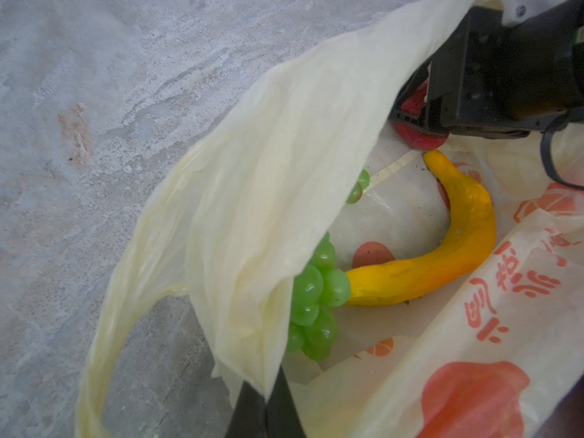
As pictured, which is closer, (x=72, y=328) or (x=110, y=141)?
(x=72, y=328)

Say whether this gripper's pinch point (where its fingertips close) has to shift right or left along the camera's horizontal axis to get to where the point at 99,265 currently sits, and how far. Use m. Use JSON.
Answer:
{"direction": "left", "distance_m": 0.114}

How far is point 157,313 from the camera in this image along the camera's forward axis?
14.6 cm

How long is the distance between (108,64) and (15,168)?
0.361ft

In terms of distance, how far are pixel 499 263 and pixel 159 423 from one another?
0.702ft

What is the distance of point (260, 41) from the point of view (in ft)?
0.88

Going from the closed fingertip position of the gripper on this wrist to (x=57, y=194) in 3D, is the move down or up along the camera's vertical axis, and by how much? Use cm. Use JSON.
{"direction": "up", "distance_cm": 6.7}

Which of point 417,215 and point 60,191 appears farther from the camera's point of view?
point 417,215

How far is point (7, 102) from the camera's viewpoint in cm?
16.2

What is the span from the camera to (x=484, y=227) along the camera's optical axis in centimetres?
22.3

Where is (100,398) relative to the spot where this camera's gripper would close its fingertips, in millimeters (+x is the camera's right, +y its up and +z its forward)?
(-94, -39, 26)

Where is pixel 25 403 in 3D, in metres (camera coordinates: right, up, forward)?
(-0.139, -0.090, 0.113)

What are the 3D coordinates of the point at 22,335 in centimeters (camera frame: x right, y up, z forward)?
(-15.0, -6.0, 12.1)

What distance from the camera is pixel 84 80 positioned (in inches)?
7.39

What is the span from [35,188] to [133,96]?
98 mm

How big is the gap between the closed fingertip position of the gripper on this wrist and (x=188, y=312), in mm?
81

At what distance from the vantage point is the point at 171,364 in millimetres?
139

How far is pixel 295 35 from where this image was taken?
28.8 centimetres

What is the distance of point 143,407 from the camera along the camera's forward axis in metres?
0.13

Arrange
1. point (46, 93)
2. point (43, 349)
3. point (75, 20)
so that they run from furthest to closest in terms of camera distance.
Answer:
point (75, 20) > point (46, 93) > point (43, 349)

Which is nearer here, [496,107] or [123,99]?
[496,107]

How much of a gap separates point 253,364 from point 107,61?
0.849 feet

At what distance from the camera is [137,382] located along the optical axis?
131 millimetres

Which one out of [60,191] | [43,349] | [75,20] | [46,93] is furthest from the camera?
[75,20]

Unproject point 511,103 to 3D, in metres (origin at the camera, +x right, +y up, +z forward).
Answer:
(0.128, 0.064, 0.159)

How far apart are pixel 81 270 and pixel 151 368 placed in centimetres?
7.1

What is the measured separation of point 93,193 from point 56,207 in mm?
23
